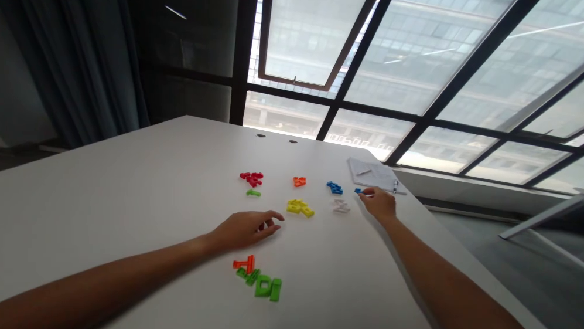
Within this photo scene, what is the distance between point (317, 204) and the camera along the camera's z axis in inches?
21.79

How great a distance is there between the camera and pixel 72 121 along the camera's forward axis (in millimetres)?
1509

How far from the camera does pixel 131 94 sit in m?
1.429

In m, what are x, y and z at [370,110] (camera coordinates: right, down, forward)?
(0.653, -0.600, 1.616)

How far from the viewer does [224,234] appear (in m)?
0.330

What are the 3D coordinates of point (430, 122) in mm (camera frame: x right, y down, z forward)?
(1226, -496, 1738)

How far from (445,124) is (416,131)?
0.245 metres

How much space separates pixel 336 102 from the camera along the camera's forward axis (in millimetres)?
1548

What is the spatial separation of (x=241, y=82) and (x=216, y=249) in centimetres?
165.9

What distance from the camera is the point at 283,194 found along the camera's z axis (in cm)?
57.8

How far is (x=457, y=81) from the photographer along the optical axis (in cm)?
154.5

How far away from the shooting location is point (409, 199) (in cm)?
71.4

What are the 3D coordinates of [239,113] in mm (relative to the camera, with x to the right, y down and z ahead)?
(-479, -607, 1659)

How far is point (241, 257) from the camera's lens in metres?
0.327

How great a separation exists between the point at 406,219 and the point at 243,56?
5.791 ft

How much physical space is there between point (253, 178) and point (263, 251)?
29.9 centimetres

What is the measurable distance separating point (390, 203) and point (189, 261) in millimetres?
498

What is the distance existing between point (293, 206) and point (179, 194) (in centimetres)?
43.3
